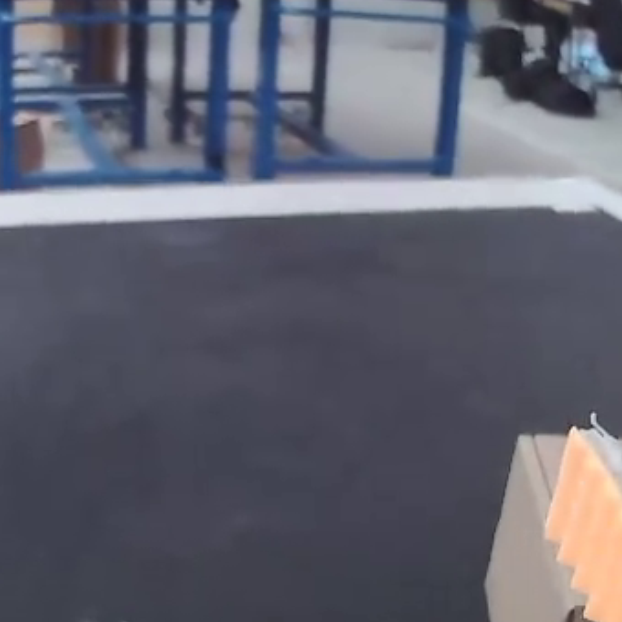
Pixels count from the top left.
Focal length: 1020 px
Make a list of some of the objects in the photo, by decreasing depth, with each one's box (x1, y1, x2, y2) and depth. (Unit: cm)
black backpack: [479, 26, 525, 79]; 726.6 cm
black backpack: [501, 59, 596, 117]; 682.7 cm

